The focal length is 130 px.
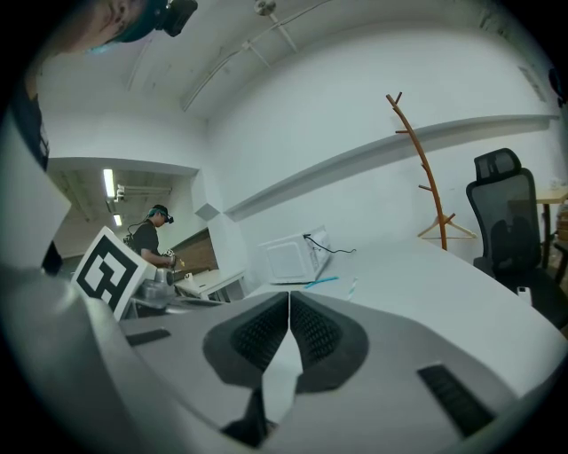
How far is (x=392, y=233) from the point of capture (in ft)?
2.88

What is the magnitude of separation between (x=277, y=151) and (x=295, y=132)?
0.23 metres

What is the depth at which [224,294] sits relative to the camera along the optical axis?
1727 millimetres

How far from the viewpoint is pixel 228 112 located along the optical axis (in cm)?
138.3

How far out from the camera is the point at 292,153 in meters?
1.06

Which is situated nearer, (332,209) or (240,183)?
(332,209)

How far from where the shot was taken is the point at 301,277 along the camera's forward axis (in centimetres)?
63.0

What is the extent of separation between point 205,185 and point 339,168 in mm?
1474

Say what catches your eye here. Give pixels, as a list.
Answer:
- straw (352,287)

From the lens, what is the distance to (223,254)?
155.2 cm

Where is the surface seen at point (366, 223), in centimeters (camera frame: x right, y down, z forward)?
(61.8, -1.7, 96.5)

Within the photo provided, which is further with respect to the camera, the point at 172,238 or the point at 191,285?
the point at 172,238

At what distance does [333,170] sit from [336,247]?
65.6 centimetres

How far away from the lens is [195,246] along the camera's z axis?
7.301 feet

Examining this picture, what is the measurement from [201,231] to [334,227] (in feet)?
6.66

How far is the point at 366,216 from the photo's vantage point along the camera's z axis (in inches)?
37.87

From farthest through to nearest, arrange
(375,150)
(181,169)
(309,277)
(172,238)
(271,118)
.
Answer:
(172,238) > (181,169) > (271,118) > (375,150) > (309,277)

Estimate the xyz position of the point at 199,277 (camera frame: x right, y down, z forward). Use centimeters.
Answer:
(-108.6, 64.5, 139.3)
